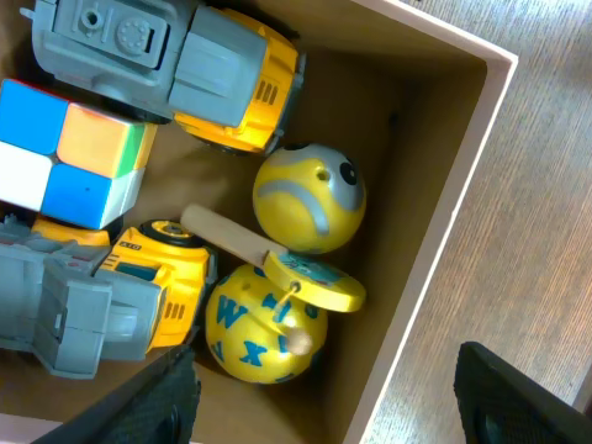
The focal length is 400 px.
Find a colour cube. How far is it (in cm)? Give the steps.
Location: (67, 152)
Endpoints: (45, 215), (80, 105)
Size in pixels = √((80 - 45)² + (215 - 105)²) = 115 px
Physical size ≈ 5.0 cm
Distance = focal length · physical size / size in pixels = 400 · 5.0 / 115 = 17.4 cm
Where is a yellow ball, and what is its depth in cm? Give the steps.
Location: (250, 341)
Endpoints: (209, 298), (309, 364)
Size in pixels = √((309 - 209)² + (364 - 298)²) = 120 px
Physical size ≈ 6.0 cm
Distance = focal length · physical size / size in pixels = 400 · 6.0 / 120 = 20.0 cm
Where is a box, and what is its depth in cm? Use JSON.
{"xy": [371, 56], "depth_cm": 18.9}
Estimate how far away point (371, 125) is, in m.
0.234
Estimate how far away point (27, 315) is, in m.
0.166
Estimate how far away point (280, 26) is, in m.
0.184
